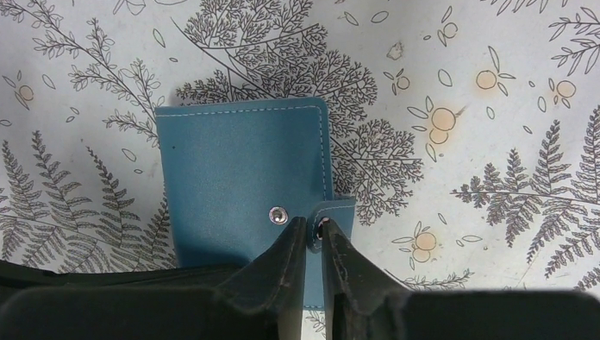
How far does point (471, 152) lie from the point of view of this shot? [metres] 0.17 metres
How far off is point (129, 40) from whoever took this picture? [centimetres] 18 centimetres
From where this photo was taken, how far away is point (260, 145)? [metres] 0.16 metres
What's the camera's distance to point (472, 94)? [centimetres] 16 centimetres
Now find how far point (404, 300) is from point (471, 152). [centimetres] 15 centimetres
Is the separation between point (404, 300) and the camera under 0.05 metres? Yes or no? yes
